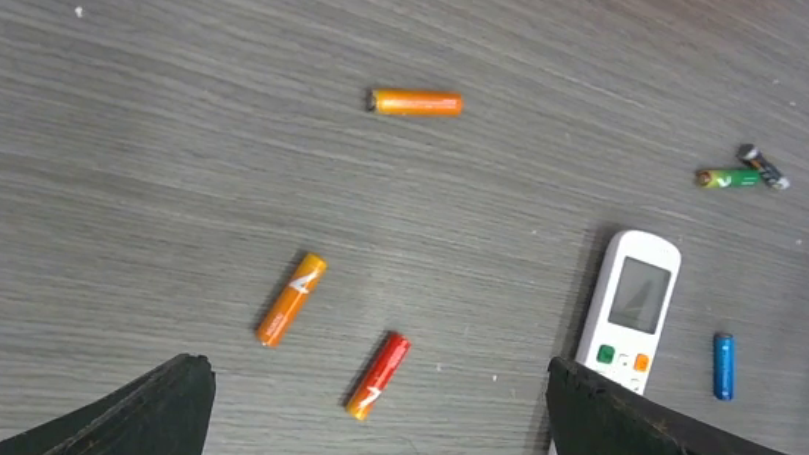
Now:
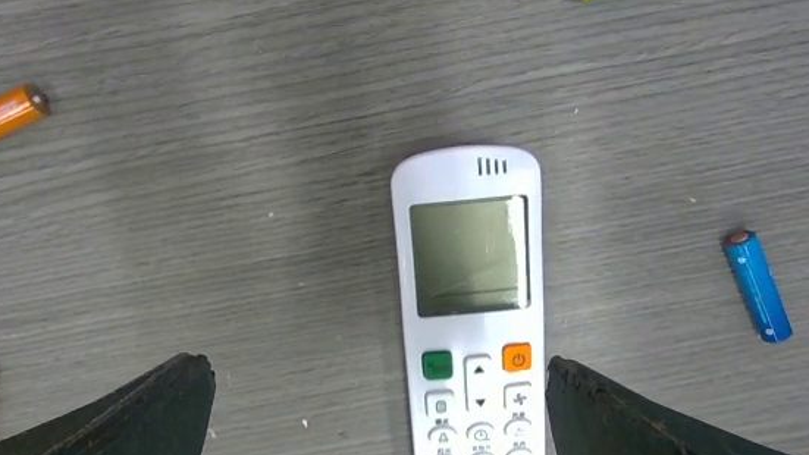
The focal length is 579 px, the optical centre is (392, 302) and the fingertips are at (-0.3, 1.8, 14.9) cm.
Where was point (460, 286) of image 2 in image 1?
[629, 311]
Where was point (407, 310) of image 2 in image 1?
[600, 316]
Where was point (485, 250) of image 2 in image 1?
[646, 295]
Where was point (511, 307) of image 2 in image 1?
[648, 332]
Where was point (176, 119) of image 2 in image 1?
[512, 153]
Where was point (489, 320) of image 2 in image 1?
[637, 336]
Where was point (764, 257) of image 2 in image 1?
[733, 351]
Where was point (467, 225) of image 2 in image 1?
[644, 277]
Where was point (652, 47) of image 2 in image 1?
[715, 223]
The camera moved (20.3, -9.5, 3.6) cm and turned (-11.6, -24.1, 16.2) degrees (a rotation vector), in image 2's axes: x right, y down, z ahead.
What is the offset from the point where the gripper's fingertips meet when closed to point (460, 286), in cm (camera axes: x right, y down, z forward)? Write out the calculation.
In image 1: (629, 311)
Lens distortion: small
Without the rotation = (629, 311) rotated by (11.6, 24.1, -16.2) degrees = (983, 38)
Parallax in x = 983 - 460 = 523 px
Pixels from centre = 983 - 392 = 591 px
Depth = (focal length * move right - pixels from centre * move ahead) / parallax = (579 * 20.3 - 591 * 3.6) / 523 = (11753.7 - 2127.6) / 523 = 9626.1 / 523 = 18.4 cm
Right of the camera = (x - centre x) * depth / focal length = (460 - 392) * 18.4 / 579 = 2.2 cm
Down from the camera = (y - centre y) * depth / focal length = (286 - 302) * 18.4 / 579 = -0.5 cm
From the fingertips = (right, down, depth) - fingertips = (2.2, -0.5, 18.4) - (-0.3, 1.8, 14.9) = (2.5, -2.3, 3.5) cm
Would the fingertips close on that exact spot? no
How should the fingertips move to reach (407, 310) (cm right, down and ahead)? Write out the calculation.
In image 1: (600, 316)
Lens distortion: small
Without the rotation = (600, 316) rotated by (11.6, 24.1, -16.2) degrees = (933, 61)
Parallax in x = 933 - 407 = 526 px
Pixels from centre = 933 - 392 = 541 px
Depth = (focal length * move right - pixels from centre * move ahead) / parallax = (579 * 20.3 - 541 * 3.6) / 526 = (11753.7 - 1947.6) / 526 = 9806.1 / 526 = 18.6 cm
Right of the camera = (x - centre x) * depth / focal length = (407 - 392) * 18.6 / 579 = 0.5 cm
Down from the camera = (y - centre y) * depth / focal length = (310 - 302) * 18.6 / 579 = 0.3 cm
From the fingertips = (right, down, depth) - fingertips = (0.5, 0.3, 18.6) - (-0.3, 1.8, 14.9) = (0.8, -1.5, 3.7) cm
Would the fingertips close on that exact spot? no
